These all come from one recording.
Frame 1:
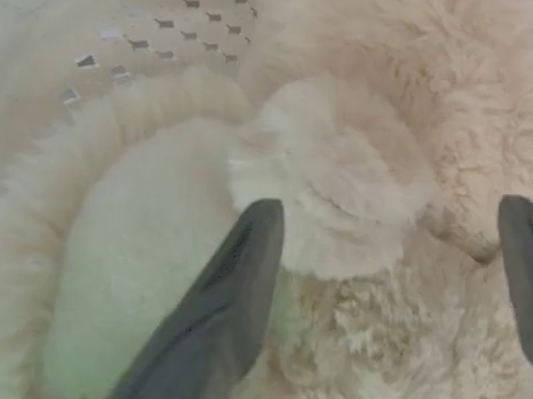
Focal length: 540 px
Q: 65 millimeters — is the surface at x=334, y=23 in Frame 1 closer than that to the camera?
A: No
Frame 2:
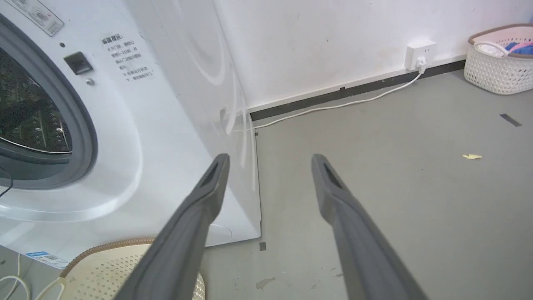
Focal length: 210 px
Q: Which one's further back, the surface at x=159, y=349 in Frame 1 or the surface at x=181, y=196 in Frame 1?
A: surface at x=181, y=196 in Frame 1
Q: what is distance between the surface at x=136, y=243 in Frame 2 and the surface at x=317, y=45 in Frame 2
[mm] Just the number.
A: 787
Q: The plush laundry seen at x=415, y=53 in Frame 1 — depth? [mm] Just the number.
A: 142
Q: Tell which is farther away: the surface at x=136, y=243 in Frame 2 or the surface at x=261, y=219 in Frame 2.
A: surface at x=261, y=219 in Frame 2
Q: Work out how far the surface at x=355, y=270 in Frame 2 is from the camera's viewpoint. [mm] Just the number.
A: 60
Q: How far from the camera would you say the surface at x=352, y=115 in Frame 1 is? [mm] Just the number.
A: 127
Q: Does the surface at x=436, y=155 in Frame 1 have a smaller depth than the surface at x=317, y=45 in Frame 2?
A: Yes
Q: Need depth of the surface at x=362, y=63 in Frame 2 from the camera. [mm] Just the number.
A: 773
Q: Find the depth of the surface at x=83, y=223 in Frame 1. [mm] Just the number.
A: 130
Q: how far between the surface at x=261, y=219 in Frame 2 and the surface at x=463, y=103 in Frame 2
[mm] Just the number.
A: 800
